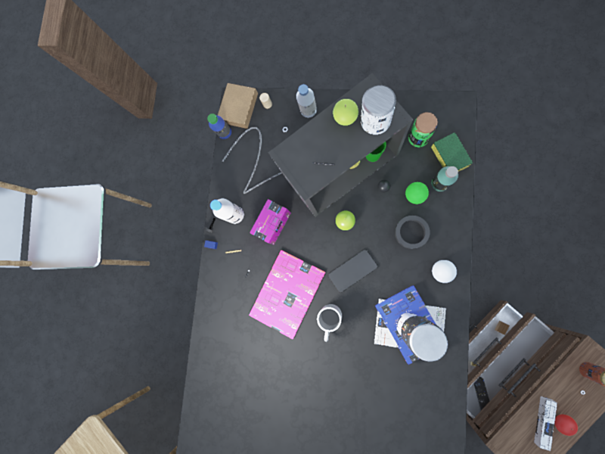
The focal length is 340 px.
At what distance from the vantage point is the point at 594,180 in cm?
189.7

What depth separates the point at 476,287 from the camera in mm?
1911

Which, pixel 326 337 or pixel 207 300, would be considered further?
pixel 207 300

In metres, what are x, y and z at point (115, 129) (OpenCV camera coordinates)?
(-1.291, -0.676, 2.361)

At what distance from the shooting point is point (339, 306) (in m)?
1.08

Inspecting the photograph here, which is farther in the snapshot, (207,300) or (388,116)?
(207,300)

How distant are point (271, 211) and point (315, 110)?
0.39 meters

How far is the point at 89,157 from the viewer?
2361mm

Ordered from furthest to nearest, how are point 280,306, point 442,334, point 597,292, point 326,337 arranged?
point 597,292 → point 280,306 → point 326,337 → point 442,334

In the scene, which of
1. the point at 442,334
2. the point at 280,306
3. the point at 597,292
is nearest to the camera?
the point at 442,334

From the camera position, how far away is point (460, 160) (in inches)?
41.26

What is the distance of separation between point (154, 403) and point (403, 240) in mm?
1892

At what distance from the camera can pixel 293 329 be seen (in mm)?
1075

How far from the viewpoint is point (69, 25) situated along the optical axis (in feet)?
5.35

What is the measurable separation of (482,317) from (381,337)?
3.758 feet

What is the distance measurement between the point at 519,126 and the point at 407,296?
1.56 meters

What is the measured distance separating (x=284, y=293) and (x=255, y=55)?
5.975 feet

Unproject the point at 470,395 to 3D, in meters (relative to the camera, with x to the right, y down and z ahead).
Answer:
(0.821, 0.821, 1.669)

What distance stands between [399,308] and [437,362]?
0.638ft

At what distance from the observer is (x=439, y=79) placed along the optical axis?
2.09 metres

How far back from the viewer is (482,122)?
2021 mm

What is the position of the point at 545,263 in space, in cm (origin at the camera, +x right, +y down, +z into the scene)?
(133.4, 20.1, 187.8)
